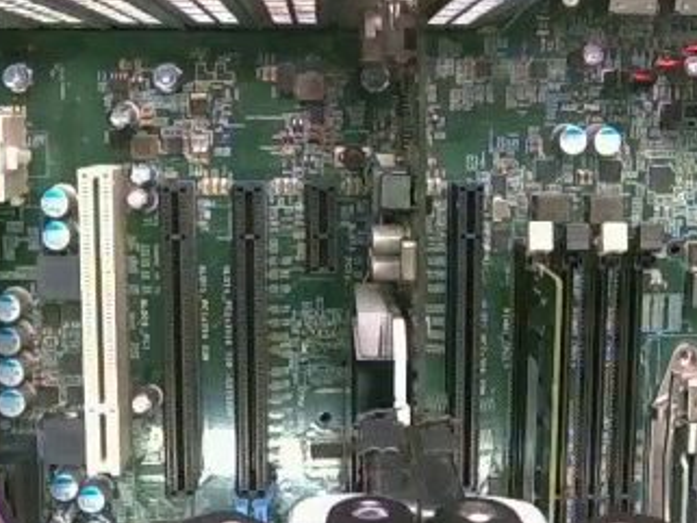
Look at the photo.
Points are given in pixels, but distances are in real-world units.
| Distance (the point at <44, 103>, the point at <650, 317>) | 18.6 cm |
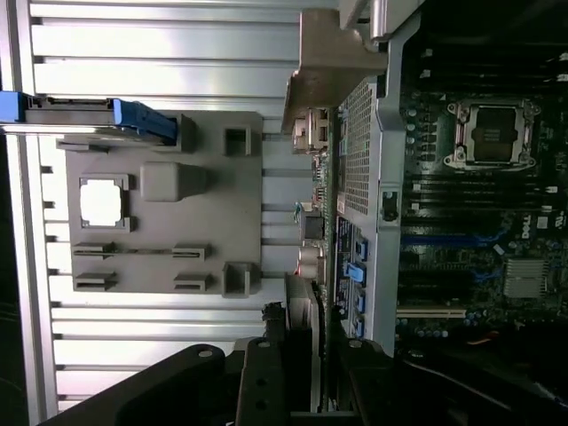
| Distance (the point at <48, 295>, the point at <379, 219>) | 40.0 cm |
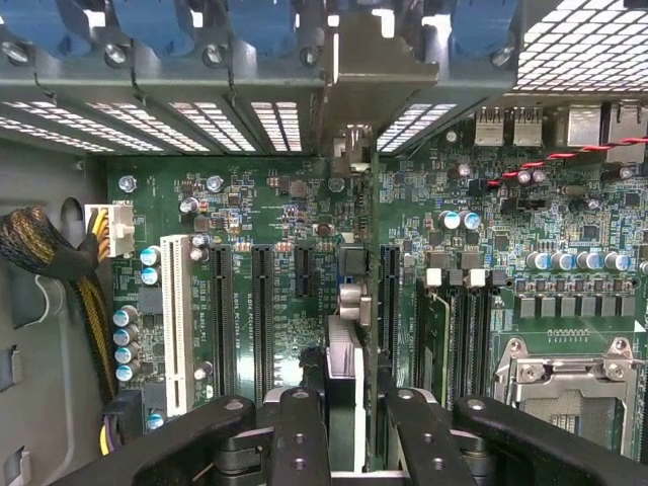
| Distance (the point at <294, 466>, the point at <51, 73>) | 9.4 cm |
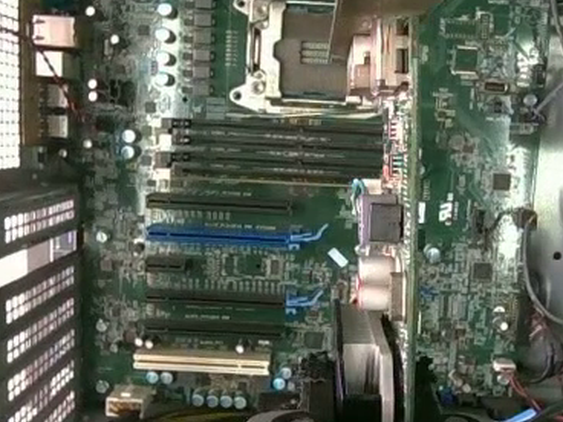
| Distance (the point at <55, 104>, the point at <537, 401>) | 35.7 cm |
